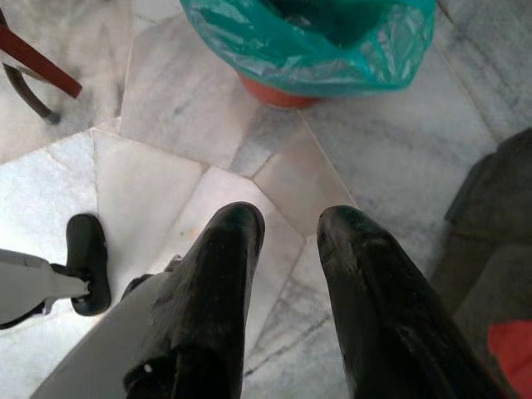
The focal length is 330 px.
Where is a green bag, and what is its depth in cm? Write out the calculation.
Position in the image: (303, 47)
Edge pixels: (210, 48), (426, 48)
Span in pixels = 426 - 210 = 216 px
Actual span ≈ 22.6 cm
Depth = focal length * actual span / span in pixels = 330 * 22.6 / 216 = 34.5 cm
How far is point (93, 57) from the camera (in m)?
0.635
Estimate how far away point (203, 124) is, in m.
0.635
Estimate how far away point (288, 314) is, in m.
0.627
